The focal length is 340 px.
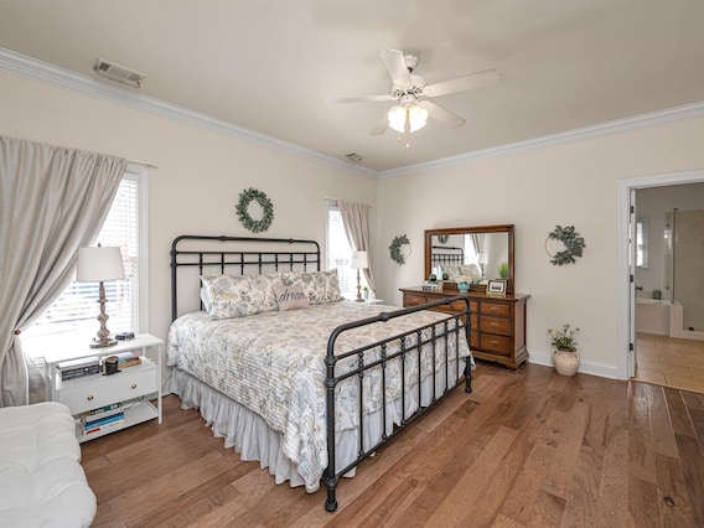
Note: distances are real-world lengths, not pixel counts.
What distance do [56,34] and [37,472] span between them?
8.52 feet

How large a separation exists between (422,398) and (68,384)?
2.63 meters

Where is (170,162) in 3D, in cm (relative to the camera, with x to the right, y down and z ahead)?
(-178, -99, 334)

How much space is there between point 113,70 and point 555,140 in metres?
4.51

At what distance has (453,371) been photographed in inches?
127

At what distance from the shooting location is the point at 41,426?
65.5 inches

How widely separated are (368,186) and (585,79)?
3.38 m

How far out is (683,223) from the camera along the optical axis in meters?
5.48

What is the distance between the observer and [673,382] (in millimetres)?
3557

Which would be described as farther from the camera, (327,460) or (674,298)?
(674,298)

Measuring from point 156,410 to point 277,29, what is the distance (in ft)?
10.2

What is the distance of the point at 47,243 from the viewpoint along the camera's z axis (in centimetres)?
262

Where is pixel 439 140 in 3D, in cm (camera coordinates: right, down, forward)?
(110, -154, 421)

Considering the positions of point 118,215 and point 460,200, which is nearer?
point 118,215

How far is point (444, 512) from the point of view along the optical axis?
1828 mm

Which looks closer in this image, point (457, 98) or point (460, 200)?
point (457, 98)

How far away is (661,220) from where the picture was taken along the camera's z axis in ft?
18.8

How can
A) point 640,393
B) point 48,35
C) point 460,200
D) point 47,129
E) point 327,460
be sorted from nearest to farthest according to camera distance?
point 327,460 → point 48,35 → point 47,129 → point 640,393 → point 460,200

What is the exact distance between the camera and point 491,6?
1953 millimetres

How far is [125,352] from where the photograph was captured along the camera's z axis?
2.86 m

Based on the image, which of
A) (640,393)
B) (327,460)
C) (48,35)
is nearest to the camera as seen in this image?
(327,460)

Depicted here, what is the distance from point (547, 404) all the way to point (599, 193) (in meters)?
2.42

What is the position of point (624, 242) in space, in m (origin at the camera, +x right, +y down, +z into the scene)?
(2.97, -0.23, 3.63)
